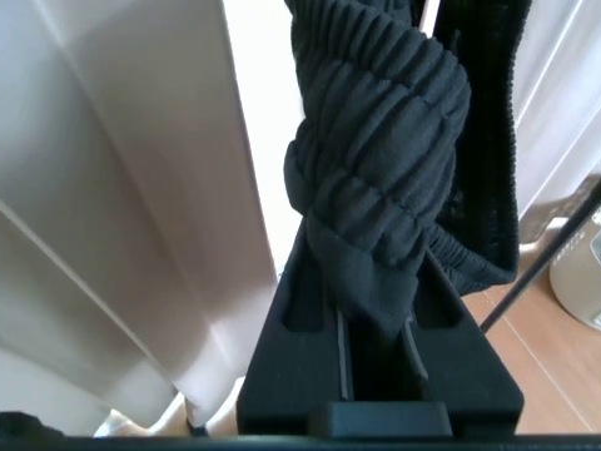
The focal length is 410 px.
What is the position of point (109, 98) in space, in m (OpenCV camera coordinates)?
(-0.181, -0.121, 0.400)

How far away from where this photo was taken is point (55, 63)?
348 millimetres

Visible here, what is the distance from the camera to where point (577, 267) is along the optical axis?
1.075 metres

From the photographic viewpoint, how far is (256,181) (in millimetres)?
542

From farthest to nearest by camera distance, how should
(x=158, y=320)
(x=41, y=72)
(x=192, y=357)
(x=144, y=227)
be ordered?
(x=192, y=357) > (x=158, y=320) > (x=144, y=227) > (x=41, y=72)

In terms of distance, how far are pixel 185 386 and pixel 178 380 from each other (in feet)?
0.169

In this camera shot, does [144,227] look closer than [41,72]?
No

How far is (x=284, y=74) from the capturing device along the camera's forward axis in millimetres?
433

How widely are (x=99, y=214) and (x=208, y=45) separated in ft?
0.703

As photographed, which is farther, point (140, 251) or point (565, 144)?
point (565, 144)

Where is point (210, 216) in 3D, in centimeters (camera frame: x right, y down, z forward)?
(-12.3, -1.4, 57.6)

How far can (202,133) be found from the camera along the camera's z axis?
46.3 cm

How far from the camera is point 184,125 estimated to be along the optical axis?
17.73 inches

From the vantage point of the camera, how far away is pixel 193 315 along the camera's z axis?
745mm

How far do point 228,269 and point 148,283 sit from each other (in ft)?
0.476

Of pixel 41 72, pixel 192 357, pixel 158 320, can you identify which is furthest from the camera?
pixel 192 357

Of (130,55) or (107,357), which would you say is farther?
(107,357)

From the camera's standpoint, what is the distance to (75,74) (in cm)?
36.8

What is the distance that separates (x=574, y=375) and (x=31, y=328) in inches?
50.35

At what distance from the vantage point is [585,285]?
3.508 feet

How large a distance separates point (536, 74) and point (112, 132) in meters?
0.598

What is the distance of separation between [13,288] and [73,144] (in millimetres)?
225

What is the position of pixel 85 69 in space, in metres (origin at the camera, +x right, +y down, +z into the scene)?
(-0.190, -0.138, 0.372)
